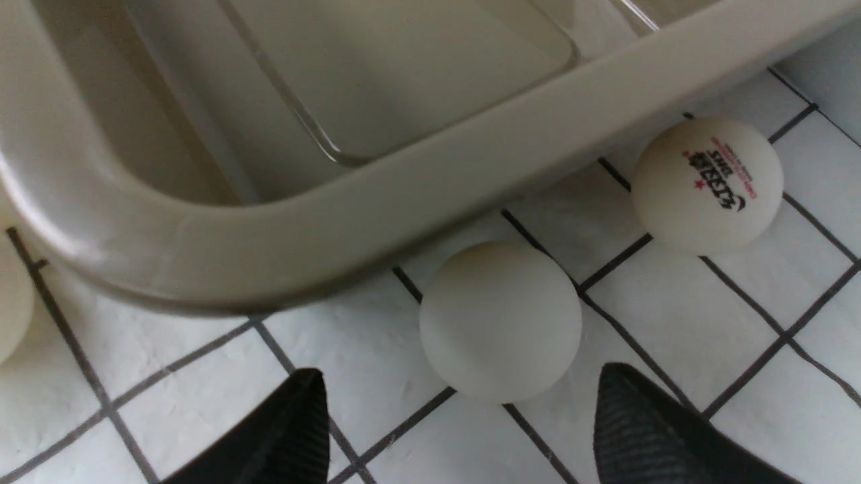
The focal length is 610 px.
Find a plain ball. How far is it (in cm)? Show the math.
Position in the image: (500, 318)
Opposite edges: (420, 322), (581, 322)
Size in the image = 581 - 420 = 161 px
Real size ≈ 4.0 cm
Depth = focal length * real size / size in the image = 610 * 4.0 / 161 = 15.2 cm
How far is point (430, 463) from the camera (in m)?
0.15
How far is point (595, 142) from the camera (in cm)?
9.5
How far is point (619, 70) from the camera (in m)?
0.10
